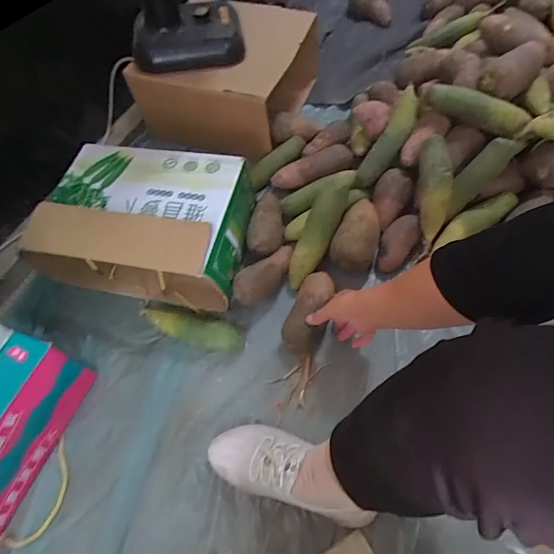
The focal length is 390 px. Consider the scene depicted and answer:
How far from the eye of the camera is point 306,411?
0.614 meters

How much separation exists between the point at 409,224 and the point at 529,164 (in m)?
0.243

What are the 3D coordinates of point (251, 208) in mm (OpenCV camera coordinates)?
(-52, -143, 816)

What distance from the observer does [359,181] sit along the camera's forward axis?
79.6 centimetres

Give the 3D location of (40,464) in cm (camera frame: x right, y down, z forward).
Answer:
(-35.9, 28.4, 59.8)

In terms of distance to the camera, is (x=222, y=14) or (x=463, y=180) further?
(x=222, y=14)

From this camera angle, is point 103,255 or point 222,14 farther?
point 222,14

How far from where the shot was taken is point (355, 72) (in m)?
1.130

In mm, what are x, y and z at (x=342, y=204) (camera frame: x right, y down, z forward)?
(117, -130, 700)

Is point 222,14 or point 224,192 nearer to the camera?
point 224,192

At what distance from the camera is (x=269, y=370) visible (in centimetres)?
65.9

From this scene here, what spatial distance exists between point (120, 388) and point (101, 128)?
26.31 inches

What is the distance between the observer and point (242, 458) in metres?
0.543

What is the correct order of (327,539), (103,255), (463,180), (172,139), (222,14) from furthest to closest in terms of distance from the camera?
(172,139), (222,14), (463,180), (103,255), (327,539)

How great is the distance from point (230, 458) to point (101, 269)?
42.5 centimetres

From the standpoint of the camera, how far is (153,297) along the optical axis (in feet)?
2.448

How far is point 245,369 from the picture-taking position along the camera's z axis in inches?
25.86

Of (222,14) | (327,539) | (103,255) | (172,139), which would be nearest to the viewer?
(327,539)

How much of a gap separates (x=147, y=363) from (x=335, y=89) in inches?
39.05

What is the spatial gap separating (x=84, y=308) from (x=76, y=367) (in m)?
0.163

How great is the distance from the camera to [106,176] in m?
0.747

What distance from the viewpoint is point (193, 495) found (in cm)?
56.8

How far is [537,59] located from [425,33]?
0.419m
